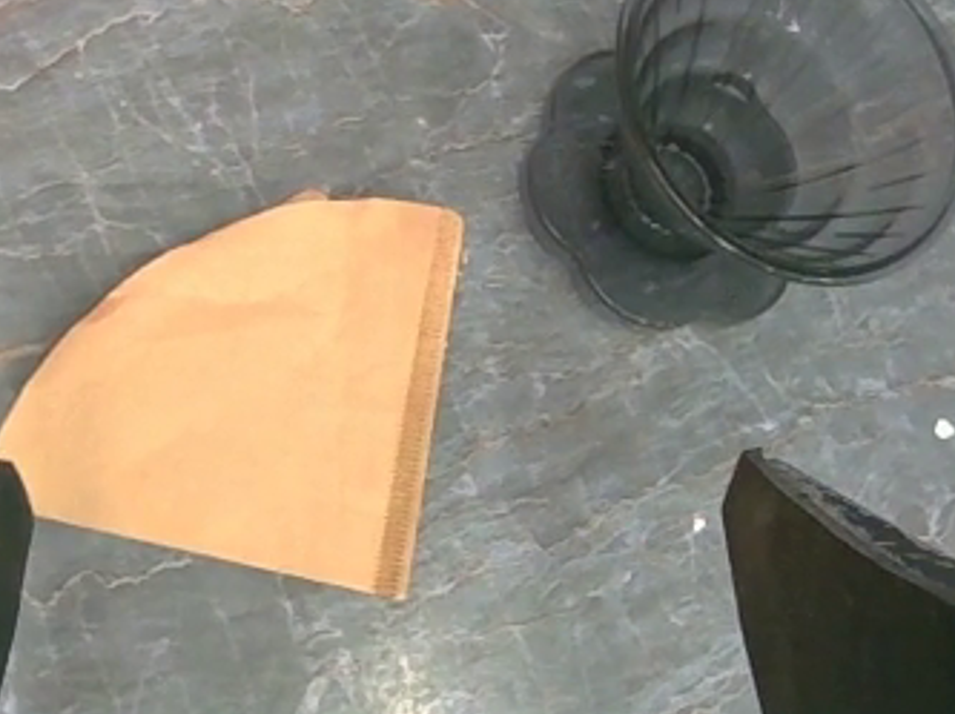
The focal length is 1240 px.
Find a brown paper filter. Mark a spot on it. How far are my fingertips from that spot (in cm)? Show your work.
Where the fingertips would meet: pixel (377, 496), depth ≈ 14.9 cm
Brown paper filter: pixel (216, 431), depth ≈ 33.7 cm
Ahead = object depth − fingertip depth = 33.7 − 14.9 = 18.8 cm
Right of the fingertips ≈ -4.6 cm
Down from the fingertips ≈ 0.6 cm
Total distance = √(ahead² + right² + down²) = √(18.8² + (-4.6)² + 0.6²) = 19.4 cm
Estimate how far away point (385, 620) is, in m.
0.34
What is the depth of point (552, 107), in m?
0.39
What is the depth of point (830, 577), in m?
0.12
